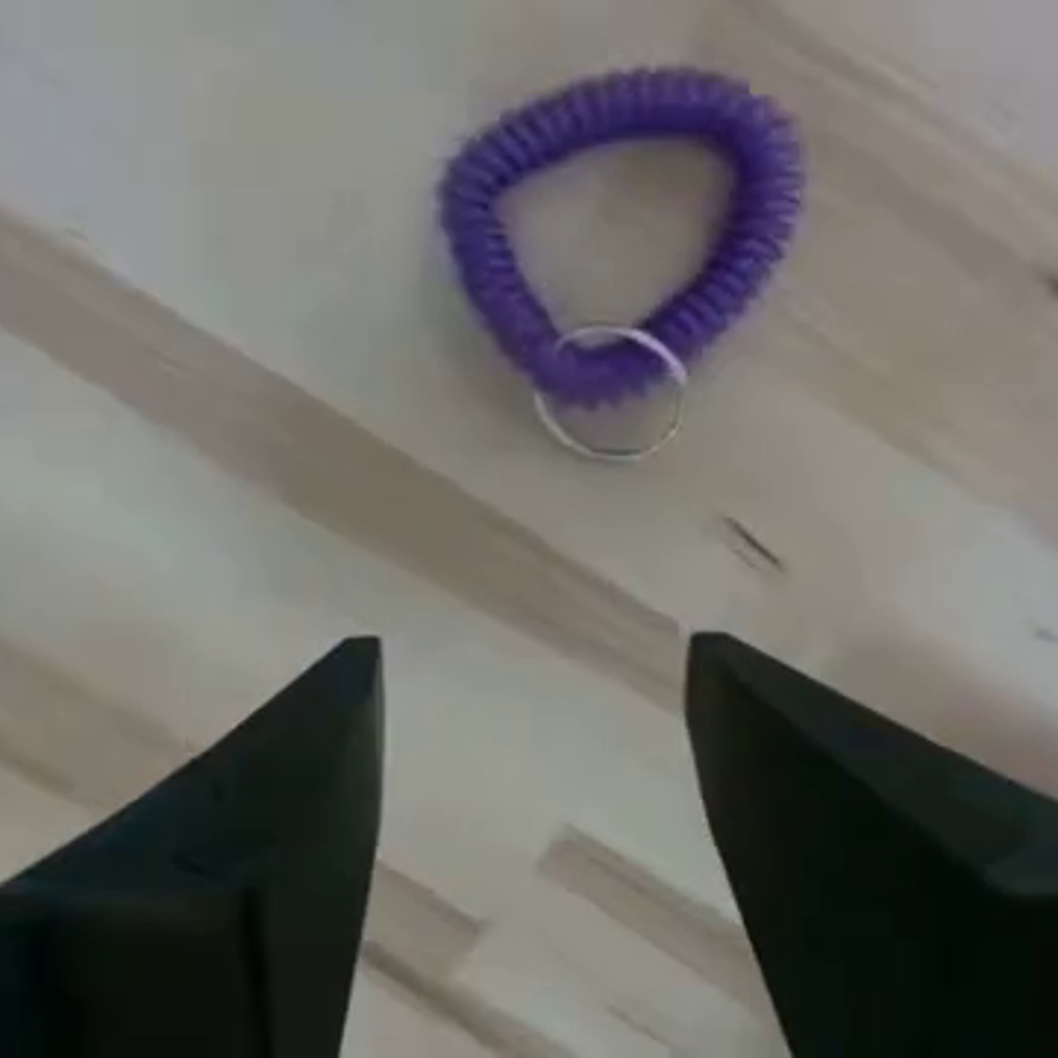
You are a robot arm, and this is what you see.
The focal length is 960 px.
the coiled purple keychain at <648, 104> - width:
4.9cm.
